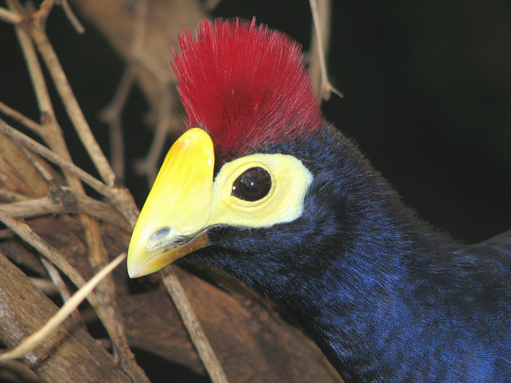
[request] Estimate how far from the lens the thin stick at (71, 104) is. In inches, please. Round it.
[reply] 10
